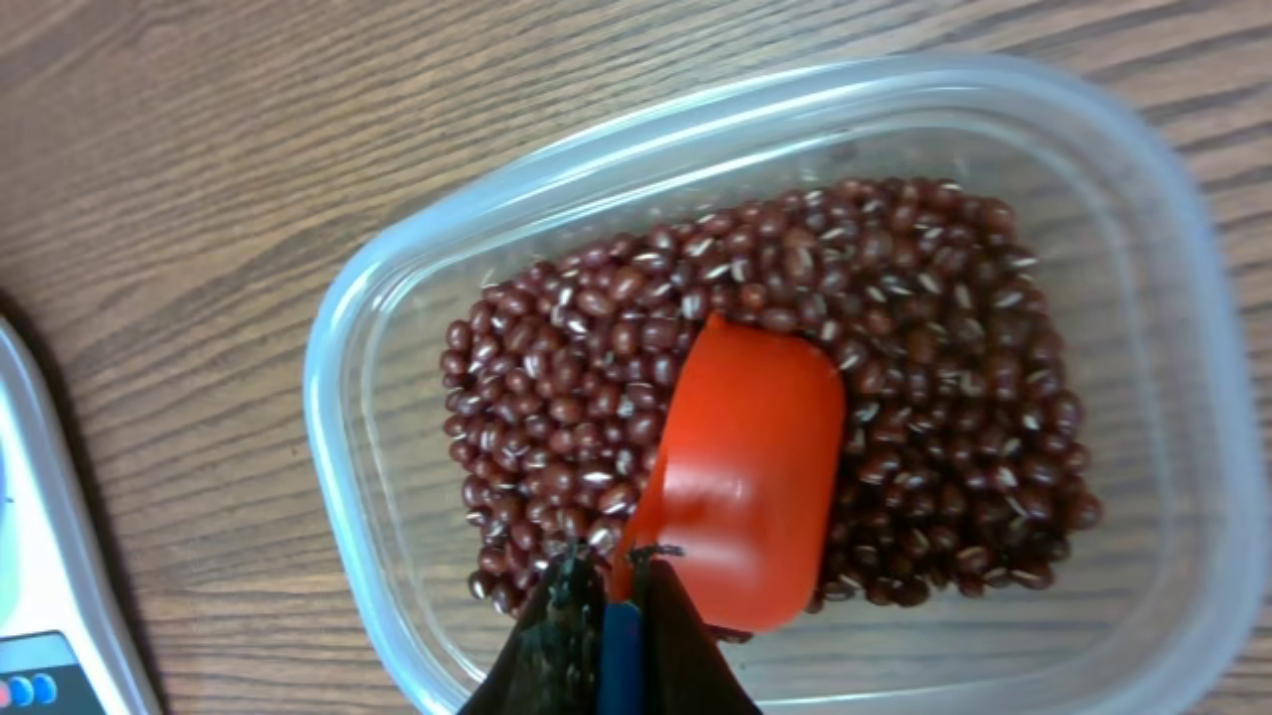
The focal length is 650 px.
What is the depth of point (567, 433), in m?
0.152
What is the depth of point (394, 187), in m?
0.202
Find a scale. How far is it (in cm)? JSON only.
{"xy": [72, 672], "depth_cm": 24.7}
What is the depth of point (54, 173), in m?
0.241
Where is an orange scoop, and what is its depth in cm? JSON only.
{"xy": [736, 503], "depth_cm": 12.2}
